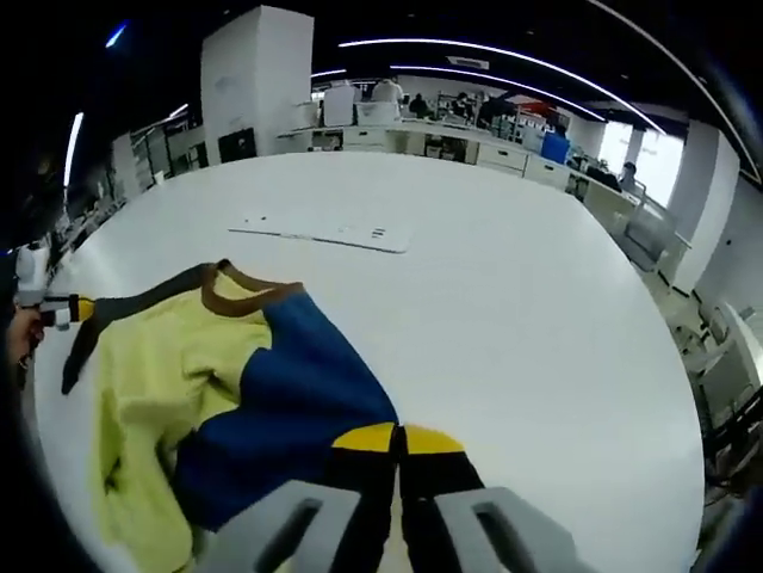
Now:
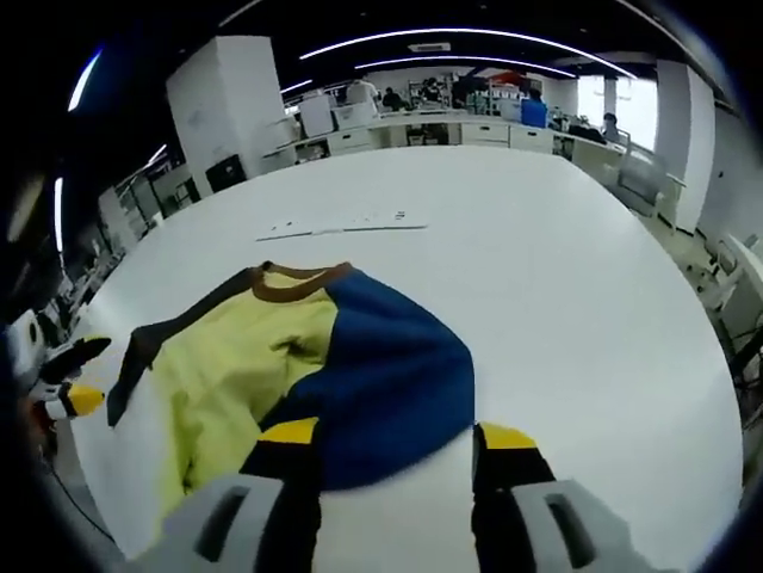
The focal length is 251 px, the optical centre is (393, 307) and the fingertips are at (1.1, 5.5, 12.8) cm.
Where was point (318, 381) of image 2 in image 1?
[227, 425]
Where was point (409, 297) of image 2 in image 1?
[349, 342]
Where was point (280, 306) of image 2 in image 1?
[220, 318]
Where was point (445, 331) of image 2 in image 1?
[375, 392]
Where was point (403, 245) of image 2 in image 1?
[372, 269]
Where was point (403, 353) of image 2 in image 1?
[319, 413]
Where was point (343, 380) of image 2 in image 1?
[250, 431]
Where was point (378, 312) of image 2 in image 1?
[308, 355]
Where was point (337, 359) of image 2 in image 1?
[251, 404]
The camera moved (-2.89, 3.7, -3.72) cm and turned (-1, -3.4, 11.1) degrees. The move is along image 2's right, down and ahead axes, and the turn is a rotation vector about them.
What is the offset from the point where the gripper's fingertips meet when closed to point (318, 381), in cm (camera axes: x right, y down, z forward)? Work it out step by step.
Same point in image 1: (227, 425)
Lens distortion: too large to triangulate
Depth by eye ≈ 15.6 cm
Right of the camera ≈ -4.9 cm
Down from the camera ≈ 4.9 cm
From the fingertips = (right, down, depth) − fingertips = (-4.9, 4.9, 15.6) − (1.1, 5.5, 12.8) = (-6.0, -0.6, 2.8) cm
Between the fingers? no
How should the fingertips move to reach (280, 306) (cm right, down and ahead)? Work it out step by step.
Same point in image 1: (220, 318)
Lens distortion: too large to triangulate
Depth by eye ≈ 23.7 cm
Right of the camera ≈ -11.5 cm
Down from the camera ≈ -0.1 cm
From the fingertips = (right, down, depth) − fingertips = (-11.5, -0.1, 23.7) − (1.1, 5.5, 12.8) = (-12.6, -5.6, 10.9) cm
Between the fingers? no
